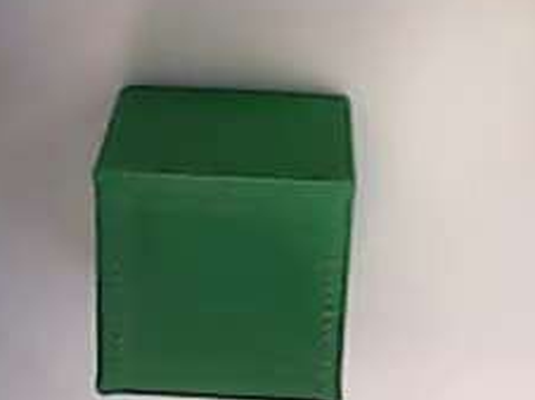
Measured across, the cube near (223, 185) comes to 2.1 cm.
